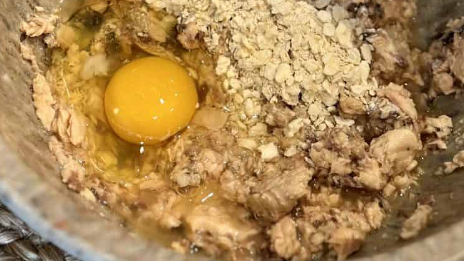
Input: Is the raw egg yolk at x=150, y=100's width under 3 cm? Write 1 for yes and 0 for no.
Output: 0
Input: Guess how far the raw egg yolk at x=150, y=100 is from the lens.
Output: about 43.8 cm
